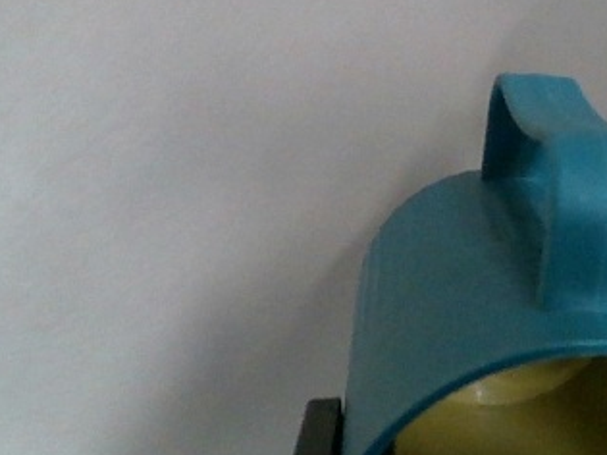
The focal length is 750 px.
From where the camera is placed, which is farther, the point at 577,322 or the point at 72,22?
the point at 72,22

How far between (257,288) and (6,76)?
0.405 ft

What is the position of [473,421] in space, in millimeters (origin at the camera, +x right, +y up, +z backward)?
(46, -52, -202)

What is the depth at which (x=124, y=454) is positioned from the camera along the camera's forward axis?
1.143 ft

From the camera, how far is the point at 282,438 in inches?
13.41

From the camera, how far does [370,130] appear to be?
0.925 feet

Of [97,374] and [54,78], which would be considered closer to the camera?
[54,78]

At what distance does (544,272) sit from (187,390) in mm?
244

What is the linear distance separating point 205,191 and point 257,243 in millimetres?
29

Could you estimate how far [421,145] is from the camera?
28.3 cm

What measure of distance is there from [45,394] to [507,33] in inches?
9.55

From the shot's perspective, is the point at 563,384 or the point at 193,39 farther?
the point at 193,39

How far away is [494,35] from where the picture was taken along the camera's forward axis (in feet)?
0.863

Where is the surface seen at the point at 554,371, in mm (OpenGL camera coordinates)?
(69, -40, -203)

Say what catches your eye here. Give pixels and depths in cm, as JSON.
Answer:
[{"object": "cup", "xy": [580, 374], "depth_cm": 20.0}]

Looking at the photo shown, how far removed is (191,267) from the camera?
0.310 m

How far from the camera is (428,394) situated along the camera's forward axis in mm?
111

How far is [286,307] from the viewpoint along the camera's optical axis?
1.033ft
